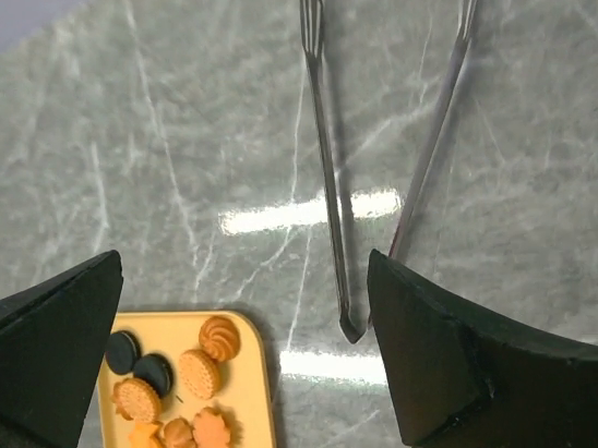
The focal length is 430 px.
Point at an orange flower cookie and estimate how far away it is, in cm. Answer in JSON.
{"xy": [138, 402], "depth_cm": 42.2}
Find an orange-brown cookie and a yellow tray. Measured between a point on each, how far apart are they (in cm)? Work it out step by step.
Orange-brown cookie: pixel (199, 372), depth ≈ 38.7 cm
Yellow tray: pixel (167, 334), depth ≈ 43.0 cm
Gap in the image plane ≈ 4.4 cm
Depth gap = 43.0 - 38.7 = 4.3 cm
Straight-line distance = √(gap in the image plane² + depth gap²) = √(4.4² + 4.3²) = 6.2 cm
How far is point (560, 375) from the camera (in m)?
0.053
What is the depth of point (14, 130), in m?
0.578
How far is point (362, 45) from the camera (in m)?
0.327
